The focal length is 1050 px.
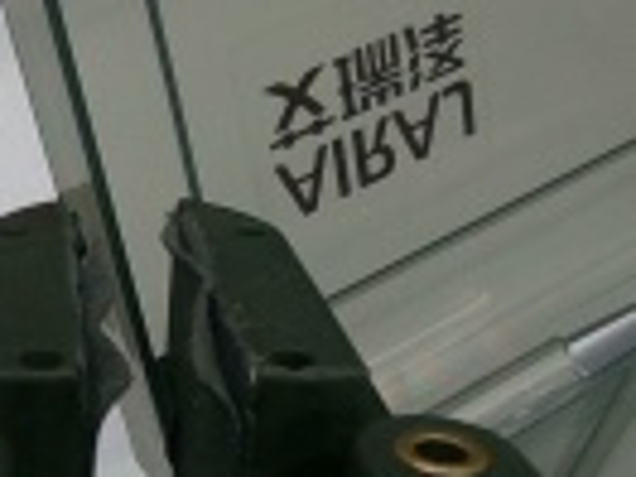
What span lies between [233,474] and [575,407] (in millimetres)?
55

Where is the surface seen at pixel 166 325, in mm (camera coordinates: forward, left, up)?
(106, 15, -9)

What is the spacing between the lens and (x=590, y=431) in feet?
0.424

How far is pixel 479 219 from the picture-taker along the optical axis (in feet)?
0.474

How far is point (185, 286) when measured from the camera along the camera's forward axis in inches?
3.91

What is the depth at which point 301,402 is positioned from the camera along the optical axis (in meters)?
0.082

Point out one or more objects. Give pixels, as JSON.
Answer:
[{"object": "lid", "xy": [575, 26]}]

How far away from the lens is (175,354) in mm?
102

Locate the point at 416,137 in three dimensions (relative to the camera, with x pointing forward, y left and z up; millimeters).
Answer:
(129, -10, 11)

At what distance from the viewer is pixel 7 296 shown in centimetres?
9.0

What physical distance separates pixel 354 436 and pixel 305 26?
45 millimetres

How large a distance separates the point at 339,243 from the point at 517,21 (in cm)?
3.4

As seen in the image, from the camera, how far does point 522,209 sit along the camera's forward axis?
15.1 centimetres

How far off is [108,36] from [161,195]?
0.67 inches

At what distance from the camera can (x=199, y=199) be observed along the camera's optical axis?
107 mm
